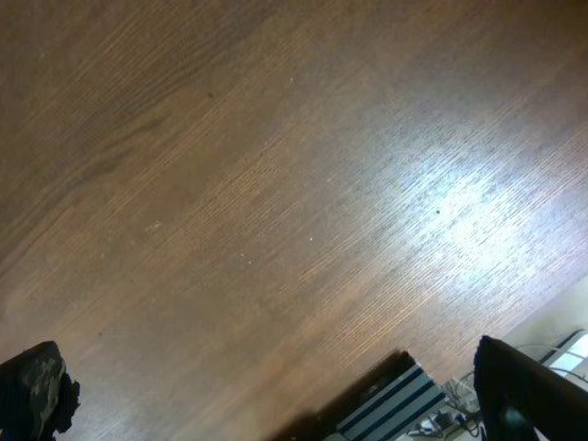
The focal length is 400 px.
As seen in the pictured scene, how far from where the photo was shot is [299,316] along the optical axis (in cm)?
38.1

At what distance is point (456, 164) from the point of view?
36.8cm

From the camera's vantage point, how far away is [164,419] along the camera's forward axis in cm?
38.6

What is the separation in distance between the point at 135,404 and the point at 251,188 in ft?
0.80

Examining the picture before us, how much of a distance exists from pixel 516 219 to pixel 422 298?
11.4 cm

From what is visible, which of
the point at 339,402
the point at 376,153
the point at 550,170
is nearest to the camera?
the point at 376,153

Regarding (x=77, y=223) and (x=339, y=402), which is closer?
(x=77, y=223)

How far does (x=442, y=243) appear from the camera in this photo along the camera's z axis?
1.268 feet

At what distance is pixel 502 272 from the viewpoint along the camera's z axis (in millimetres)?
405

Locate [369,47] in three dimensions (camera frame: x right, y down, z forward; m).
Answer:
(0.060, -0.141, 0.328)

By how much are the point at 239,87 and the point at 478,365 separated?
277mm

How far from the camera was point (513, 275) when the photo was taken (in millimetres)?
408

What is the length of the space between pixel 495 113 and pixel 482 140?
25mm

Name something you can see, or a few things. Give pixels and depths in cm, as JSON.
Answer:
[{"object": "ribbed black strip", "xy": [393, 398], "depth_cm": 40.2}]

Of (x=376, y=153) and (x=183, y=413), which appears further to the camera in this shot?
(x=183, y=413)

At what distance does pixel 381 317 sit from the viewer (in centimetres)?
39.6

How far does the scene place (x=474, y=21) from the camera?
0.34 metres

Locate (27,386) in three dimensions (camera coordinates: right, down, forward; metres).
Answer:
(-0.053, 0.033, 0.074)
